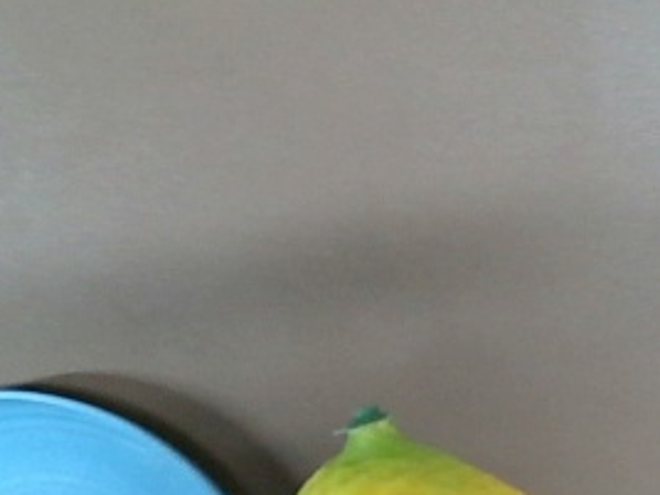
### Estimate the real-world distance between the spot at (530, 181) and the spot at (126, 99). I need it in centimeters. Format: JSON
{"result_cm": 14.9}

### Need depth of the spot at (262, 89) from the camera. I need it in centimeters. Format: JSON
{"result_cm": 35.3}

### Please tell me the depth of the spot at (348, 281) as seen from the camera. I need it in centimeters. Format: JSON
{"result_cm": 35.2}

